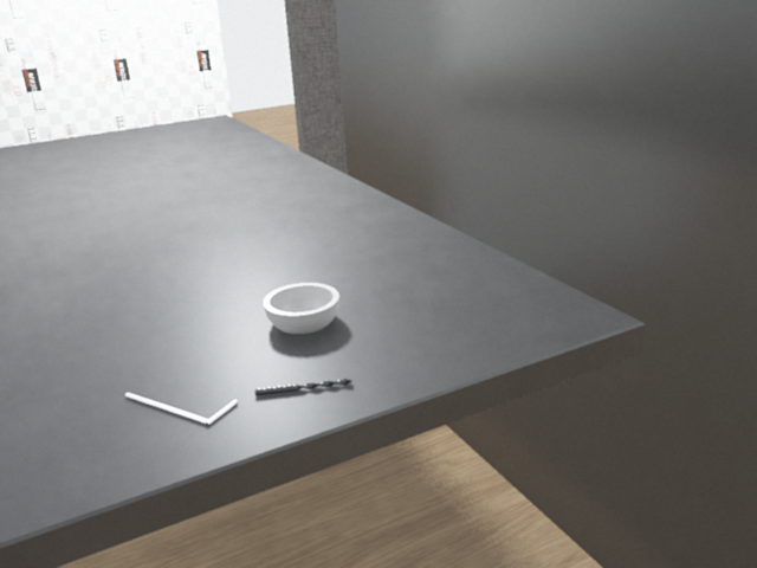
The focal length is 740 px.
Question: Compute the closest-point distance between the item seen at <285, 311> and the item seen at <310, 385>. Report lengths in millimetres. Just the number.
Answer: 79

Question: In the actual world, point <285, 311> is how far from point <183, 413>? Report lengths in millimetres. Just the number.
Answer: 163

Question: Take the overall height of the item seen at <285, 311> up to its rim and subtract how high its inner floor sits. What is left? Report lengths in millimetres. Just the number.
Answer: 19

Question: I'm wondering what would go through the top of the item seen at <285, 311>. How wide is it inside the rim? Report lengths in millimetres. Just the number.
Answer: 55

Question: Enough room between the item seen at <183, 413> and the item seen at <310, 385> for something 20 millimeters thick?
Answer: No

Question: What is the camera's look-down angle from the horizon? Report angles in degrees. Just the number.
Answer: 24

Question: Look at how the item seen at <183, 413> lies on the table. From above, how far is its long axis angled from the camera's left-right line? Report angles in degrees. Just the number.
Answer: 31

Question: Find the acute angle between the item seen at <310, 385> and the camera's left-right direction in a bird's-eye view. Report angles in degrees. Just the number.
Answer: 8

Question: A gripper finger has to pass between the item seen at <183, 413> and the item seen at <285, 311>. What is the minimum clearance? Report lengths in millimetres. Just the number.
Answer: 100

